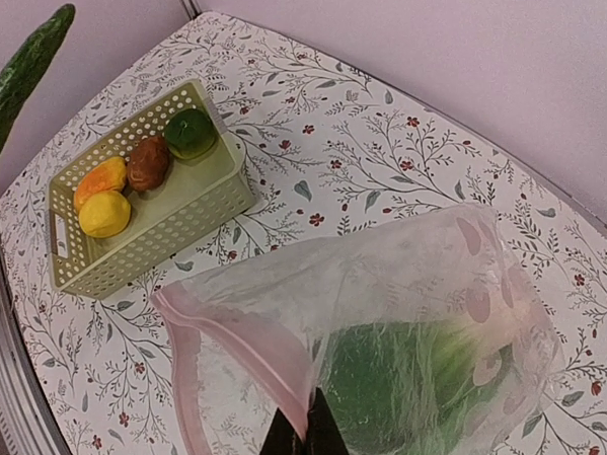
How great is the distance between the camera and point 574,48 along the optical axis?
0.23 metres

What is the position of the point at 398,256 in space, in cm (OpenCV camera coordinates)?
(9.8, 3.0, 34.6)

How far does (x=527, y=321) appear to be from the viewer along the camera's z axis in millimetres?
290

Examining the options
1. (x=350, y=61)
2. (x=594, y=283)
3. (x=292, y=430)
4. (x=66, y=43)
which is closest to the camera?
(x=292, y=430)

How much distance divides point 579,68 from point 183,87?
1.638 ft

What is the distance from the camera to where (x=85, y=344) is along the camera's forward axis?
1.306 feet

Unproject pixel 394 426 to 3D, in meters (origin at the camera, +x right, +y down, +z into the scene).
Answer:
(0.081, 0.176, 0.266)

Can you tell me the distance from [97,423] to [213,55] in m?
0.66

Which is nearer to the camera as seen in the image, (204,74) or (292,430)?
(292,430)

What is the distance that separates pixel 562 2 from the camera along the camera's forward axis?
20.9 cm

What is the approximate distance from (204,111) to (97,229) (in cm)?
23.2

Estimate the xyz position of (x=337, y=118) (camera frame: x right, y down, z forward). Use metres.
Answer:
(0.049, -0.154, 0.471)

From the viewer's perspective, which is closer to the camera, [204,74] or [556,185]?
[556,185]

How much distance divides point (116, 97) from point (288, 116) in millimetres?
414

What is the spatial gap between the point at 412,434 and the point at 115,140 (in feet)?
1.75

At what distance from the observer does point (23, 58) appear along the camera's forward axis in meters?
0.13

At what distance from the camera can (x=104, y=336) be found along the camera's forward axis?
397 millimetres

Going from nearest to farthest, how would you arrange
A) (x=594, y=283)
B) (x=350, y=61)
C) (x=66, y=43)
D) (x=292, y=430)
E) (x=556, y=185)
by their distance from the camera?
1. (x=292, y=430)
2. (x=594, y=283)
3. (x=556, y=185)
4. (x=350, y=61)
5. (x=66, y=43)

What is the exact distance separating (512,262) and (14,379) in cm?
73.7

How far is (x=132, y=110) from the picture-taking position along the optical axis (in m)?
0.59

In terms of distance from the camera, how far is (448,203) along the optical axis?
1.263 ft

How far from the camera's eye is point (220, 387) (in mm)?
337

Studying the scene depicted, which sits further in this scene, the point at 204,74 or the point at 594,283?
the point at 204,74
